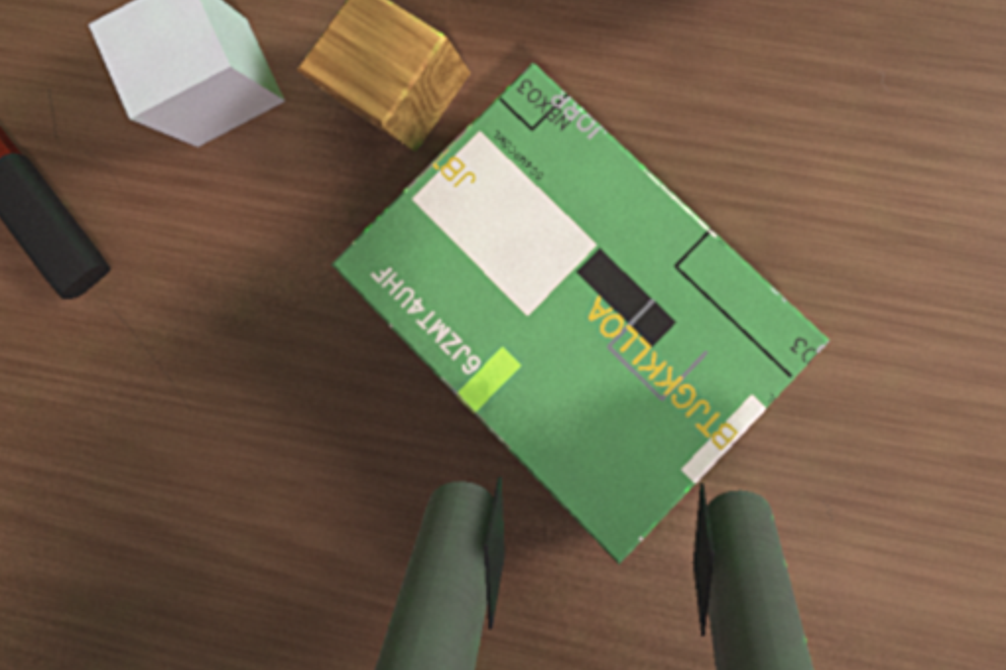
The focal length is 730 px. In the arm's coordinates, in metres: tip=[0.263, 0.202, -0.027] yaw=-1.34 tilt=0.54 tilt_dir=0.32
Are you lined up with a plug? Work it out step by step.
Plug: pixel (34, 213)
Spot straight below the gripper: (606, 490)
Error right in the image ≈ -0.155 m
Error up in the image ≈ 0.060 m
Image right, in the arm's axes = (cos(yaw), sin(yaw)) = (cos(-1.34), sin(-1.34)) = (0.229, -0.973)
Image up, in the arm's axes = (-sin(yaw), cos(yaw)) = (0.973, 0.229)
Move = error right * image right + error up * image up = -0.155 * (0.229, -0.973) + 0.060 * (0.973, 0.229) = (0.023, 0.165) m
Target = tip + move = (0.263, 0.202) + (0.023, 0.165) = (0.286, 0.367) m
Distance to move = sqrt(0.023^2 + 0.165^2) = 0.167 m
Lined up (within 0.02 m)? 0.167 >= 0.02, so no
